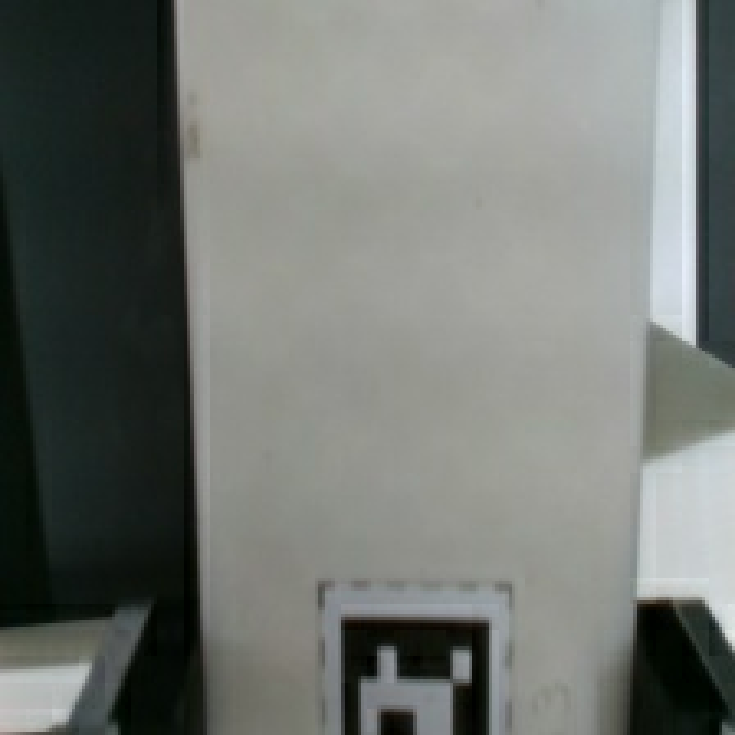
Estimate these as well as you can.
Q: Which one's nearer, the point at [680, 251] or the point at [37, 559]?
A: the point at [680, 251]
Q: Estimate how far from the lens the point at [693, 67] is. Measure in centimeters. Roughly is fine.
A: 25 centimetres
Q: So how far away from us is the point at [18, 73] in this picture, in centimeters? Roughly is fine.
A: 26 centimetres
